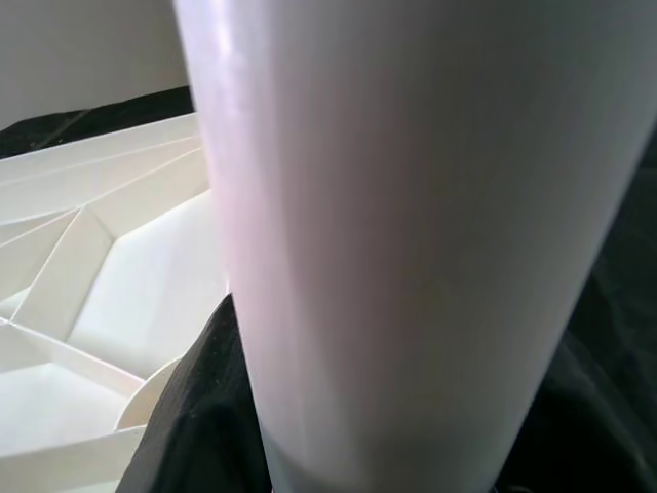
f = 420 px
1. I'd like to know which is nearer the camera: the thick white table leg located at (412,236) or point (115,239).
the thick white table leg located at (412,236)
2. Between the thick white table leg located at (412,236) and point (84,253), how far is it?
11.6 in
3. Distance from camera: which is greater, point (276,87) or point (500,466)?
point (500,466)
4. Measure the straight-line distance from point (199,382) to point (276,87).
1.7 in
5. Out of point (43,379) and point (199,382), which one is the farther away?
point (43,379)
